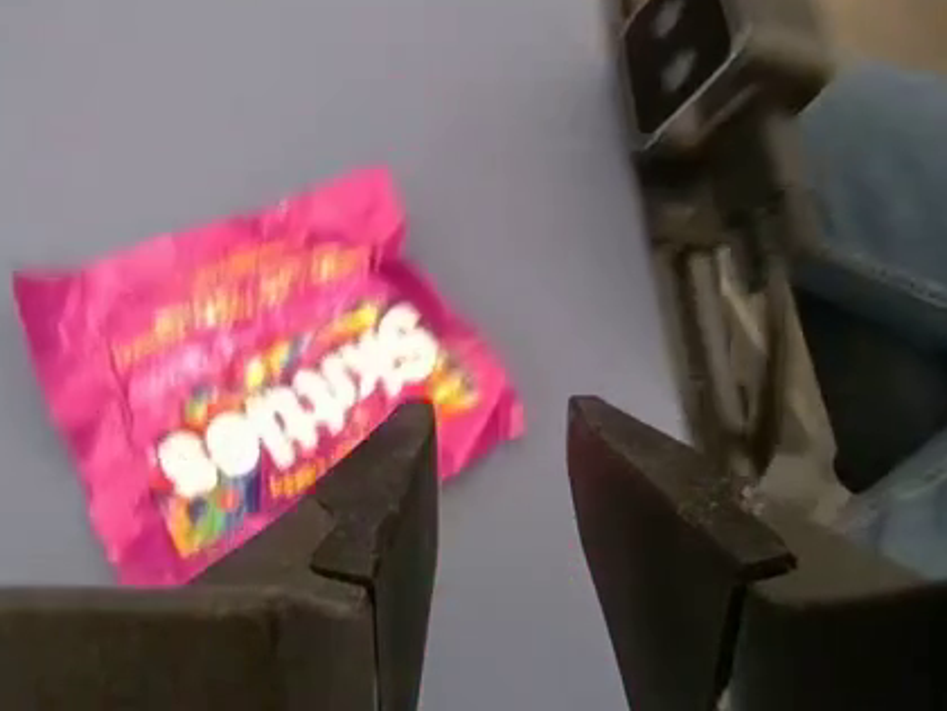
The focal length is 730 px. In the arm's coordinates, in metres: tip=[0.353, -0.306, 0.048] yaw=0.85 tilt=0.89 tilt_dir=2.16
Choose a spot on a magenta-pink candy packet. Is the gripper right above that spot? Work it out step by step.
Magenta-pink candy packet: pixel (240, 339)
Going straight down, the gripper lands at: (401, 522)
Gap right in the picture ≈ -0.038 m
Gap up in the picture ≈ 0.034 m
Picture right, in the arm's axes = (cos(yaw), sin(yaw)) = (cos(0.85), sin(0.85)) = (0.660, 0.751)
Picture up, in the arm's axes = (-sin(yaw), cos(yaw)) = (-0.751, 0.660)
Move = gap right × picture right + gap up × picture up = -0.038 × (0.660, 0.751) + 0.034 × (-0.751, 0.660) = (-0.051, -0.006) m
Goal = tip + move = (0.353, -0.306) + (-0.051, -0.006) = (0.302, -0.312) m
Length of the move = √((-0.051)² + (-0.006)²) = 0.051 m
Lined up (within 0.02 m)? 0.051 ≥ 0.02, so no
